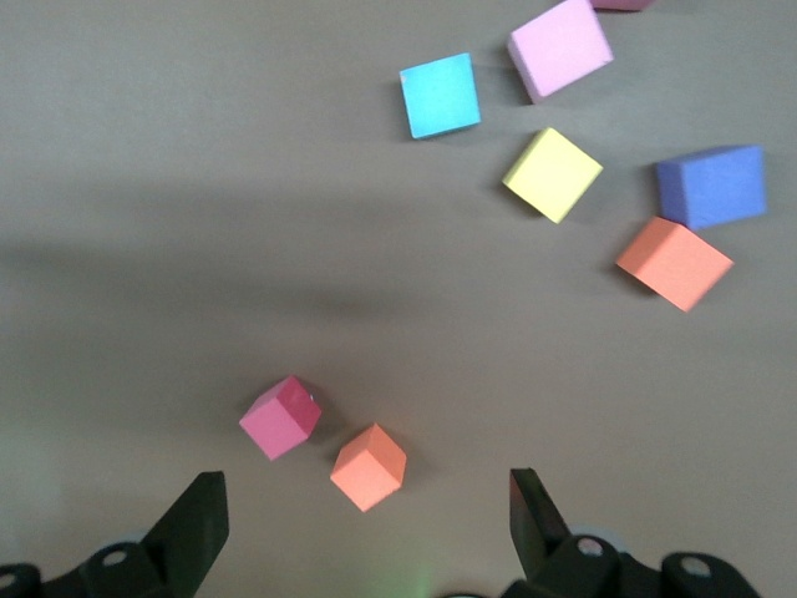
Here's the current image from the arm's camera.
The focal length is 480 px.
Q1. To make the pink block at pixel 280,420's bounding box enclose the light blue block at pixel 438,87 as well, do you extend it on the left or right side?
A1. Right.

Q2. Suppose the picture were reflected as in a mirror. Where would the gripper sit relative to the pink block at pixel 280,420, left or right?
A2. Left.

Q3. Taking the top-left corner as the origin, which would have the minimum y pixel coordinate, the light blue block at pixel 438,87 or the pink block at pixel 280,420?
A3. The light blue block.

